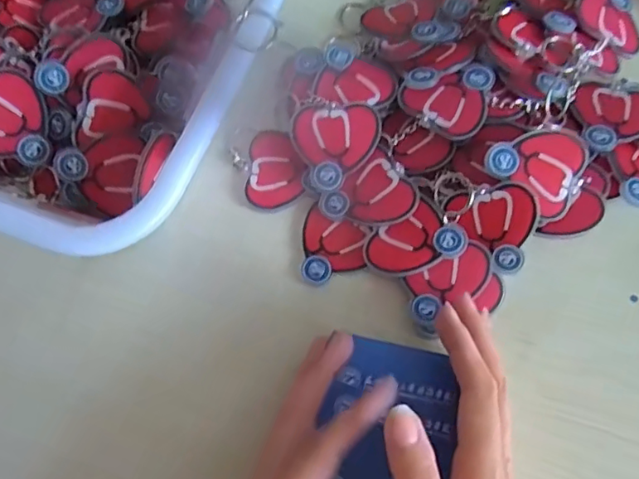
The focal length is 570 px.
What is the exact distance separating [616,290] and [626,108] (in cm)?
11.2

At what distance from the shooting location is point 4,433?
1.035 feet

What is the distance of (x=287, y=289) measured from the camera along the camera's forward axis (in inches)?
13.11

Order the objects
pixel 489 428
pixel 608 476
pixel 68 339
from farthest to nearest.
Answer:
pixel 68 339 > pixel 608 476 > pixel 489 428

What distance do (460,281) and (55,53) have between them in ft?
0.881

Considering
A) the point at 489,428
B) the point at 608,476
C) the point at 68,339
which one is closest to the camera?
the point at 489,428

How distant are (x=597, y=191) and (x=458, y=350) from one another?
0.140 m

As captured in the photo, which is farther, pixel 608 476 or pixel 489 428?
pixel 608 476

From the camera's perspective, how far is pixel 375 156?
340 mm

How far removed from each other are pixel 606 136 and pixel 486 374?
6.85 inches

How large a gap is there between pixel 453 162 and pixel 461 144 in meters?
0.011

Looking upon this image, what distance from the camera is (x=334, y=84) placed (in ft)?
1.149

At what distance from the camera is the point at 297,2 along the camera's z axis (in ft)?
1.292

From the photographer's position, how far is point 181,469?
0.306m

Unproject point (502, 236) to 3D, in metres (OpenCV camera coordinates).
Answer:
(0.105, -0.002, 0.323)

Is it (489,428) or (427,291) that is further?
(427,291)

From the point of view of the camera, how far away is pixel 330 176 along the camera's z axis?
1.108 feet

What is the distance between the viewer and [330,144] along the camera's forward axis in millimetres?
339

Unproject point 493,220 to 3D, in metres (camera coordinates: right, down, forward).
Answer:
(0.099, -0.011, 0.323)

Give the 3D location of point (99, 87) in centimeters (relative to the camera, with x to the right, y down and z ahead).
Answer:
(-12.6, -8.7, 32.3)

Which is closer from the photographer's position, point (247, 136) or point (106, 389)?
point (106, 389)

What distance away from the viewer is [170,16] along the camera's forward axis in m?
0.357

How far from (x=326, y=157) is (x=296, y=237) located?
52 mm
